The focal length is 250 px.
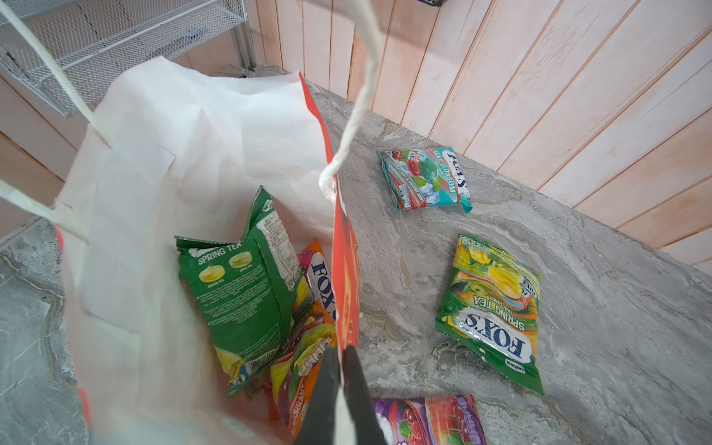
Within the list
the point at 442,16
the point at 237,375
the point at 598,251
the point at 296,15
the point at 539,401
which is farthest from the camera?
the point at 296,15

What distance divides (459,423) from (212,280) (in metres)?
0.29

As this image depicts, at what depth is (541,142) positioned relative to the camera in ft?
1.37

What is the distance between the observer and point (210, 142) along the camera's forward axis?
193 millimetres

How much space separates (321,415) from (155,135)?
0.19 m

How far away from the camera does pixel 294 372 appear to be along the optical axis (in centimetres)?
18.8

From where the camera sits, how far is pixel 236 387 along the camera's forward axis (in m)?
0.19

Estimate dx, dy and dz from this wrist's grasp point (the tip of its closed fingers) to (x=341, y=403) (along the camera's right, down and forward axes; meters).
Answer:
(0.002, -0.004, -0.027)

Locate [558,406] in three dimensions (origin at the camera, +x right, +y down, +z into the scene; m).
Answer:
(0.273, 0.218, 0.307)

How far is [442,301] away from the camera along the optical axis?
36.1 cm

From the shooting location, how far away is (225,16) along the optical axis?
1.419 ft

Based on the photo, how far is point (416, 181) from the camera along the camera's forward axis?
42.2 cm

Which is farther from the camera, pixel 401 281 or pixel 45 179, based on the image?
pixel 45 179

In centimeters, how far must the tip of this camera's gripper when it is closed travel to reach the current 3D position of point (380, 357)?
26.2

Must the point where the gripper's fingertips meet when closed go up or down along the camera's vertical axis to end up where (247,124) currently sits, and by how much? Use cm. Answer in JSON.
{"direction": "up", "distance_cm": 11.5}

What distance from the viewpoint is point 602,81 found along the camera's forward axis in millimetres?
334

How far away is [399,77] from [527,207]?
32.8 cm

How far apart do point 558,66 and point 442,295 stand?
1.126ft

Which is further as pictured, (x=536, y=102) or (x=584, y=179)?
(x=584, y=179)

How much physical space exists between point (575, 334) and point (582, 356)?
0.088 feet

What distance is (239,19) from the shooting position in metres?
0.45

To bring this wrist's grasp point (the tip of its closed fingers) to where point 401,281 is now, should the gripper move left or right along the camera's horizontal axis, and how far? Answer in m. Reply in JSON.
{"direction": "right", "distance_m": 0.094}

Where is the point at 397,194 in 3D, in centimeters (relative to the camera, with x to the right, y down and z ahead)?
(10.0, -3.8, 42.2)

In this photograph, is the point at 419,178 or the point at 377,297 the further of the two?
the point at 419,178

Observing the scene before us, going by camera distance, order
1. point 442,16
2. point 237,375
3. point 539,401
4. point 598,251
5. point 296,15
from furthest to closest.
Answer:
point 296,15
point 598,251
point 442,16
point 539,401
point 237,375

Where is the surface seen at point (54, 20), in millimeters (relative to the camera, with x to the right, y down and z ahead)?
(-403, -263, 352)

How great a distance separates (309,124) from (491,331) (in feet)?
1.05
